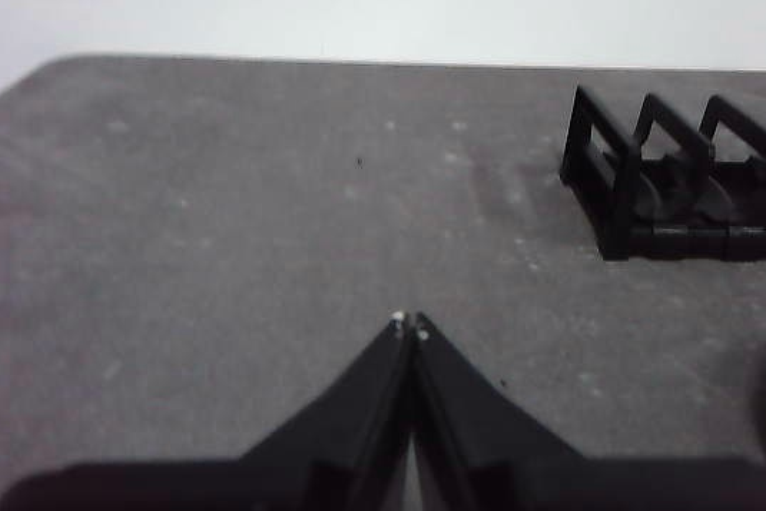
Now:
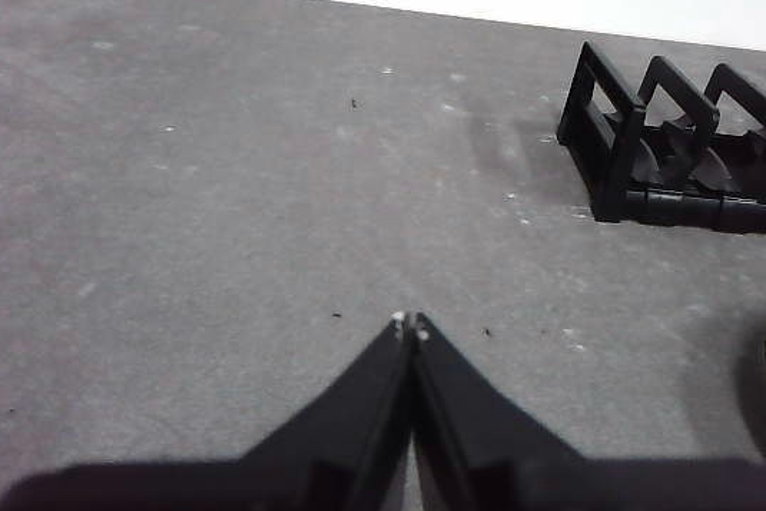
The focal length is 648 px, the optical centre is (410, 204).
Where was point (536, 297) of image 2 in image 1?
[549, 343]
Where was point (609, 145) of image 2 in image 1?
[610, 184]
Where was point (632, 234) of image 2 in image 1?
[641, 270]
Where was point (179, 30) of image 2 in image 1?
[189, 104]
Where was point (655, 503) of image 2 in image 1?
on the gripper
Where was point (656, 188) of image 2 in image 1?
[661, 223]
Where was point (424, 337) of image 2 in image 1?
on the gripper
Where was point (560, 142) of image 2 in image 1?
[564, 182]
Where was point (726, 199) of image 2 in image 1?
[732, 229]
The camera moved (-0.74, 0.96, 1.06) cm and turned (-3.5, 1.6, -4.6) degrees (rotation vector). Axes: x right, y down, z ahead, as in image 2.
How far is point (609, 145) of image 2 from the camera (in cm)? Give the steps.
Match in image 1: (610, 184)
Lens distortion: small
Without the rotation = (610, 184) rotated by (3.5, -1.6, 4.6) degrees = (593, 160)
Shift in x = 593 - 609 = -16 px
Pixels from centre = 593 - 410 = 183 px
Depth = (focal length * move right - pixels from centre * move ahead) / shift = (648 * (-0.74) - 183 * 1.06) / (-16) = (-479.52 - 193.98) / (-16) = -673.5 / (-16) = 42.1 cm
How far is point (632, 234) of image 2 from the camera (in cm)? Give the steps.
Match in image 1: (641, 270)
Lens distortion: small
Without the rotation = (641, 270) rotated by (3.5, -1.6, 4.6) degrees = (615, 247)
Shift in x = 615 - 632 = -17 px
Pixels from centre = 615 - 410 = 205 px
Depth = (focal length * move right - pixels from centre * move ahead) / shift = (648 * (-0.74) - 205 * 1.06) / (-17) = (-479.52 - 217.3) / (-17) = -696.82 / (-17) = 41.0 cm
